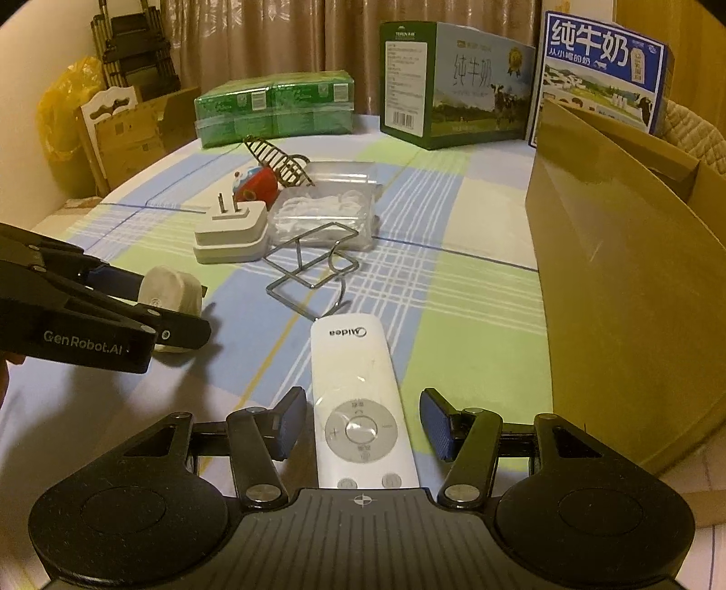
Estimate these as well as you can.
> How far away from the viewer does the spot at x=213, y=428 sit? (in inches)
3.4 in
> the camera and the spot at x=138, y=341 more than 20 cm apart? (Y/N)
N
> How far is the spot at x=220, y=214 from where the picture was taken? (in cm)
25.4 cm
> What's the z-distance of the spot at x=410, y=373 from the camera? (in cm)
18.0 cm
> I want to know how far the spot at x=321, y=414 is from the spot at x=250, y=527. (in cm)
10.0 cm
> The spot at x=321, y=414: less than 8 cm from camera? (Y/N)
N
